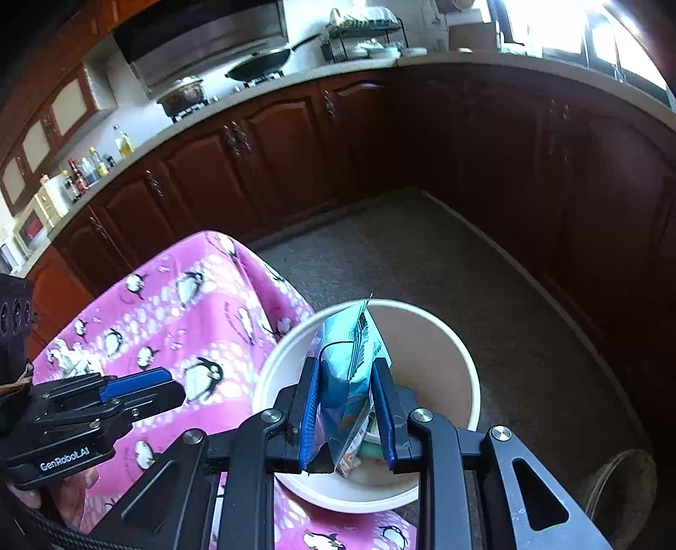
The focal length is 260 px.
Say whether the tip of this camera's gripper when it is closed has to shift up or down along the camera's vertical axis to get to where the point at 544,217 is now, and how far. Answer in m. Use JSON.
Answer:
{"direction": "up", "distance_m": 0.298}

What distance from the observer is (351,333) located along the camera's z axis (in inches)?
4.95

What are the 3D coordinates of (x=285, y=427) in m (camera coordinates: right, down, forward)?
(-0.019, 0.043, 0.080)

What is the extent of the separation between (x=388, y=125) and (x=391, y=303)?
1128mm

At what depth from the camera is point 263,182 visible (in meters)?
1.07

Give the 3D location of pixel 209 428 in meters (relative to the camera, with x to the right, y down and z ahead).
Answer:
(-0.118, 0.115, 0.193)

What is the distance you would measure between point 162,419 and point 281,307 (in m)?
0.29

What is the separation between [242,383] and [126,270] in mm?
1360

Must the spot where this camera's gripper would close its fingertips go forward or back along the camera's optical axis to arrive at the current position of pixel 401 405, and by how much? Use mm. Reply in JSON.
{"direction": "back", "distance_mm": 38}

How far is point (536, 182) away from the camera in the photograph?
1.863ft

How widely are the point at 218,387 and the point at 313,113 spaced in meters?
1.14

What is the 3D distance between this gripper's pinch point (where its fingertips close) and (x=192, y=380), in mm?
187

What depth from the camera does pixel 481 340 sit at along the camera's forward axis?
2.429 ft

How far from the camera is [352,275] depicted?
42.44 inches

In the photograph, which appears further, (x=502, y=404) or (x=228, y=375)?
(x=502, y=404)

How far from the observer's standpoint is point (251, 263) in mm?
409

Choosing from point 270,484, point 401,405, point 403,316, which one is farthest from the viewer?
point 403,316

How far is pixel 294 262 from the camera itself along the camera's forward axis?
3.986 feet

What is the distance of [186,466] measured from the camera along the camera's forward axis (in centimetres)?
5.5

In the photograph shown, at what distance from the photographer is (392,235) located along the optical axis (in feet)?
3.86

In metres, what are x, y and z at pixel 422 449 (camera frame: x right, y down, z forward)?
(0.025, 0.045, 0.068)

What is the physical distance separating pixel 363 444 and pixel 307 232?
3.788 ft

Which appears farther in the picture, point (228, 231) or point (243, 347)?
point (228, 231)

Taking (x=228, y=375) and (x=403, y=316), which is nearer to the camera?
(x=228, y=375)

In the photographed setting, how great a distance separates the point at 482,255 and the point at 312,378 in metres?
1.07

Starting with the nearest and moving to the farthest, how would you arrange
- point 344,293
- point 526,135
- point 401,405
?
point 401,405, point 526,135, point 344,293

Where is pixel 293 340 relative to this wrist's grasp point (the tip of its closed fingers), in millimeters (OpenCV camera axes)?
(-66, 18, 221)
